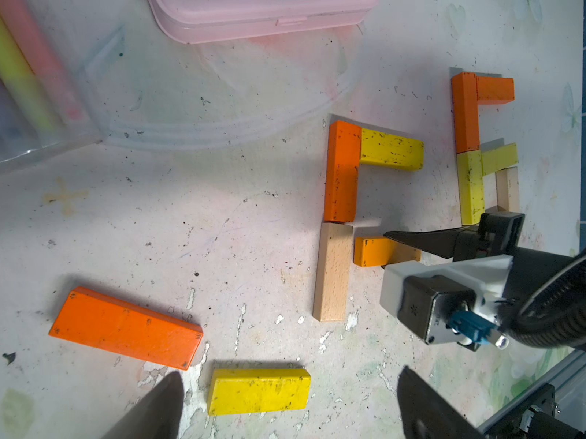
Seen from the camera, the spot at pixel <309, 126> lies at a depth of 9 in.
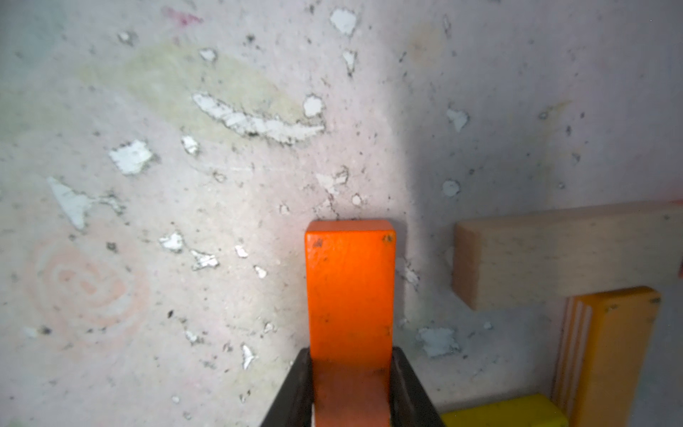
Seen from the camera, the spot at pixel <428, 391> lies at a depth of 4 in.
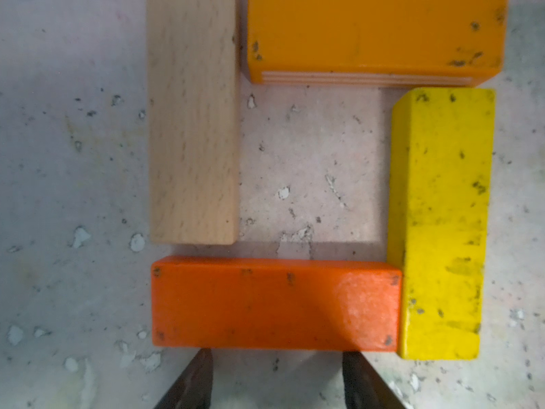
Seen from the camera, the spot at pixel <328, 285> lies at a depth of 3 in.
